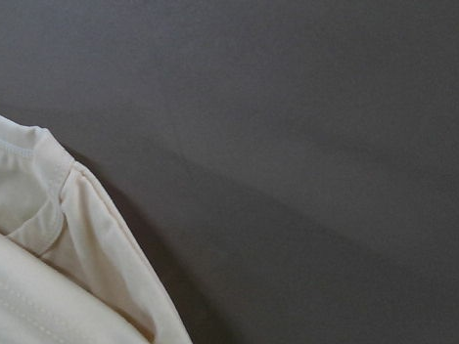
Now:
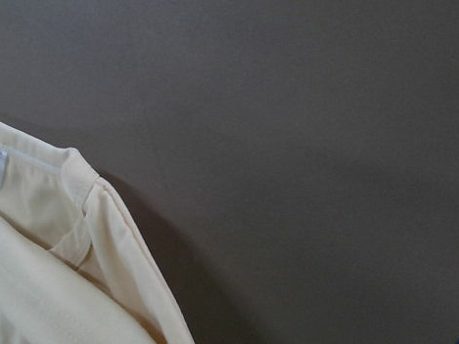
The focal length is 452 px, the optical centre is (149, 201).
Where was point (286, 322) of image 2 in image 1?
[333, 331]
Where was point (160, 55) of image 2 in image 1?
[175, 11]
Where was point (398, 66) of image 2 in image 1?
out of view
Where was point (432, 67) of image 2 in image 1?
out of view
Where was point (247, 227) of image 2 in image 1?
[283, 214]
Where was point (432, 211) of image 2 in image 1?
out of view
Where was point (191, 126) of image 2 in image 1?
[214, 94]
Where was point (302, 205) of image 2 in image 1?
[353, 186]
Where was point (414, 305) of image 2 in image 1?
out of view
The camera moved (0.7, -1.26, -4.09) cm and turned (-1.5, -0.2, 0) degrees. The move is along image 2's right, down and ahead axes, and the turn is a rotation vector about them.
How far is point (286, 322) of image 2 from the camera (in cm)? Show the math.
In image 1: (333, 331)
Lens distortion: small
With the camera's turn undone = (333, 331) rotated by (1.5, 0.2, 0) degrees = (334, 318)
Disparity in x = 334 - 286 = 48 px
Pixels from centre = 334 - 149 = 185 px
Depth = (focal length * move right - pixels from centre * move ahead) / disparity = (452 * 0.7 - 185 * (-4.09)) / 48 = (316.4 - (-756.65)) / 48 = 1073.05 / 48 = 22.4 cm
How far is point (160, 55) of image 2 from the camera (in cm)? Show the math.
In image 1: (175, 11)
Lens distortion: small
With the camera's turn undone = (175, 11) rotated by (1.5, 0.2, 0) degrees = (177, -3)
Disparity in y = -3 - 55 = -58 px
Pixels from centre = -3 - 201 = -204 px
Depth = (focal length * move down - pixels from centre * move ahead) / disparity = (452 * (-1.26) - (-204) * (-4.09)) / (-58) = (-569.52 - 834.36) / (-58) = -1403.88 / (-58) = 24.2 cm
